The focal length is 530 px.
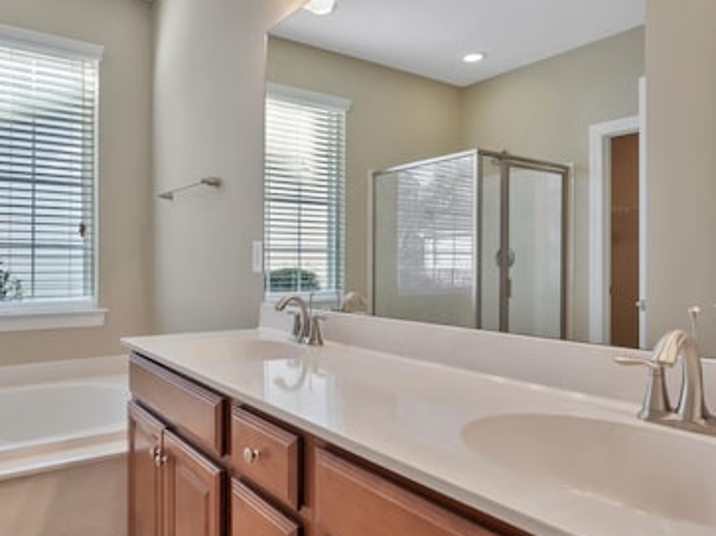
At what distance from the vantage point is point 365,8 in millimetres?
1629

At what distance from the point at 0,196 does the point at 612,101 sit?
8.77ft

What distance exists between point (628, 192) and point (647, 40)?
274 mm

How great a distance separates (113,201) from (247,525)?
235cm

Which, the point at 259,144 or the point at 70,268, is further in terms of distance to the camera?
the point at 70,268

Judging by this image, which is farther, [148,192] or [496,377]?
[148,192]

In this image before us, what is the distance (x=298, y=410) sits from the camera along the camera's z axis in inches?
36.0

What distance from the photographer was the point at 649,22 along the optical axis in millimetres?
1064

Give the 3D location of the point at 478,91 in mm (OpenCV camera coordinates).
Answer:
(280, -424, 1359)

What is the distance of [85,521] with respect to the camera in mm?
1745

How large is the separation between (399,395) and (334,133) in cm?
100

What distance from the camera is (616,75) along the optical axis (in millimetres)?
1117

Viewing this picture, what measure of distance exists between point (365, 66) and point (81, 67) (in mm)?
1957

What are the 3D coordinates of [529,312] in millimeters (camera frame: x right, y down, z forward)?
(372, 102, 1241)

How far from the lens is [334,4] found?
5.66 ft

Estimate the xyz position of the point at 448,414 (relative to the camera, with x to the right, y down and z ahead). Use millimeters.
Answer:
(148, 251, 921)

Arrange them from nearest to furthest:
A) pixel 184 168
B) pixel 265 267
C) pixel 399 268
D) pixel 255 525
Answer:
pixel 255 525
pixel 399 268
pixel 265 267
pixel 184 168

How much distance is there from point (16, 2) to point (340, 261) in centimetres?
226

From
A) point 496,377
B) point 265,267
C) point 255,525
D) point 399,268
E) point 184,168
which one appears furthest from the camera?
point 184,168

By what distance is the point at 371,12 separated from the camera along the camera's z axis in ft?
5.30

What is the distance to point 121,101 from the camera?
9.50ft

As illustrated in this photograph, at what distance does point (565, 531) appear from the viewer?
528mm

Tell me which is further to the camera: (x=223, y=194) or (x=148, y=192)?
(x=148, y=192)
